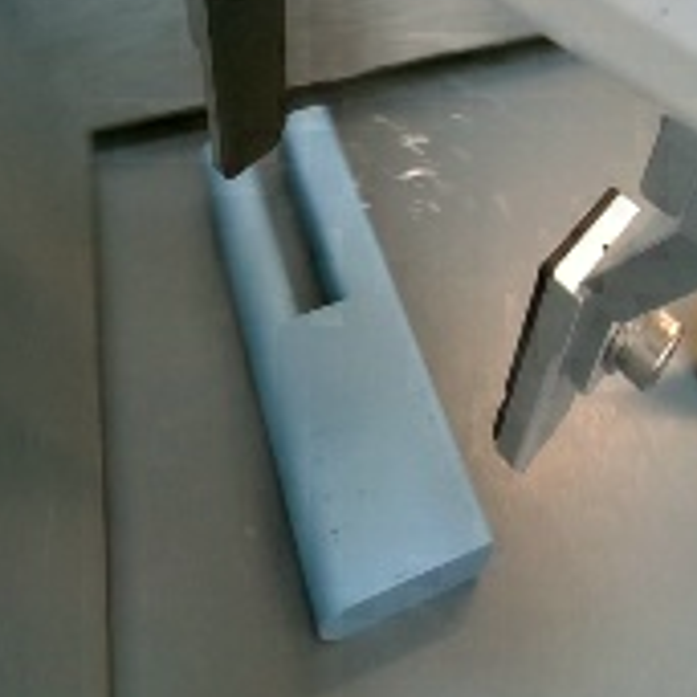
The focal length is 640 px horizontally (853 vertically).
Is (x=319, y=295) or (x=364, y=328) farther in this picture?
(x=319, y=295)

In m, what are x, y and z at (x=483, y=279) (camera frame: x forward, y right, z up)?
(0.246, 0.051, 0.019)

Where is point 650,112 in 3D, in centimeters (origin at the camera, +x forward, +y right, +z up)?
(29.2, 13.5, 7.9)

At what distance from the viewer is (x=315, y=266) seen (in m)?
0.245

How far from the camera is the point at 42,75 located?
25.7cm

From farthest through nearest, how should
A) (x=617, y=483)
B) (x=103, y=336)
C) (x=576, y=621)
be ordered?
(x=103, y=336) → (x=617, y=483) → (x=576, y=621)

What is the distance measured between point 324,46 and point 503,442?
18.8 centimetres

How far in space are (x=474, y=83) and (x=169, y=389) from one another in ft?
0.574

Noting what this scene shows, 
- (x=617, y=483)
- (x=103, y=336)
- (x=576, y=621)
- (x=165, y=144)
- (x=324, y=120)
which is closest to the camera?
(x=576, y=621)

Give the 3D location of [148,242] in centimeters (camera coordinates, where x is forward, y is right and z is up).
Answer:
(24.9, -7.8, 3.1)

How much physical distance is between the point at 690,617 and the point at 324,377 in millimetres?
123

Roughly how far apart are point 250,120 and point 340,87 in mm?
140

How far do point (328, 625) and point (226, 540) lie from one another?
0.139ft

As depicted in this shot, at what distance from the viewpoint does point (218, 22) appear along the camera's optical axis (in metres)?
0.142

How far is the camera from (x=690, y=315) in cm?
24.1

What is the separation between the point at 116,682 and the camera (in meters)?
0.175

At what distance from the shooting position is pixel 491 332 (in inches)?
9.23

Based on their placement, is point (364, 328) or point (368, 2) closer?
point (364, 328)

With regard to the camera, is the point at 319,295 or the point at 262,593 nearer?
the point at 262,593

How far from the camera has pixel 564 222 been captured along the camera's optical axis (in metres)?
0.261

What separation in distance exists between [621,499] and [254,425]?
12.1 centimetres

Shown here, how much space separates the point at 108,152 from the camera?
27.1 centimetres

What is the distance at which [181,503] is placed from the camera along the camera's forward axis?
20.0 cm
